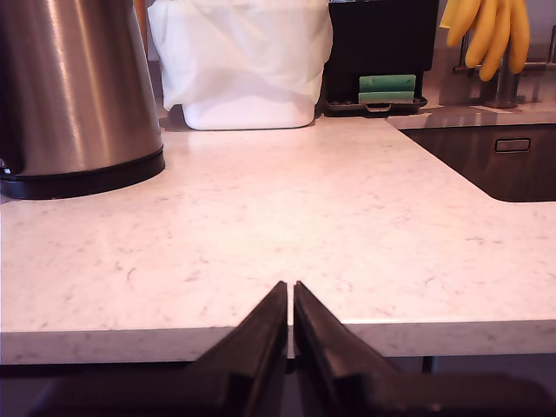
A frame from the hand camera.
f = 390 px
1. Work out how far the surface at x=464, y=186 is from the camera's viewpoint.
34.4 cm
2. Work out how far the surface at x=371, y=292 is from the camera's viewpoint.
19.5 cm
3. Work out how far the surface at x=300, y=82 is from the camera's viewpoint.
58.2 cm
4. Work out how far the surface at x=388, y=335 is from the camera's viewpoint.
17.8 cm
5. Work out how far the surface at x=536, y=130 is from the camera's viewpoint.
70.9 cm
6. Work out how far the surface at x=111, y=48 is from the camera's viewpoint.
32.4 cm
